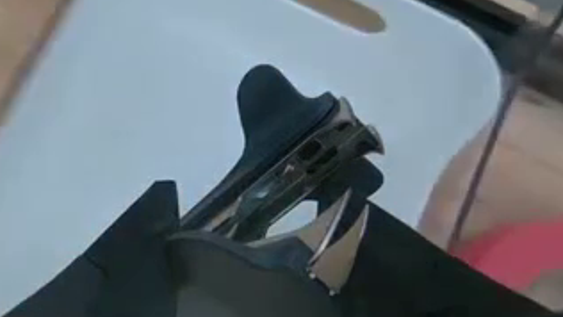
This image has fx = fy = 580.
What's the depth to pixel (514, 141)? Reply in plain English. Pixel (514, 141) sits about 11.1 inches away.
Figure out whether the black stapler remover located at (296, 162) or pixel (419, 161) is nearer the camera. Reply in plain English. Going with the black stapler remover located at (296, 162).
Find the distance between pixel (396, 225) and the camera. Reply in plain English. Around 3.6 inches.
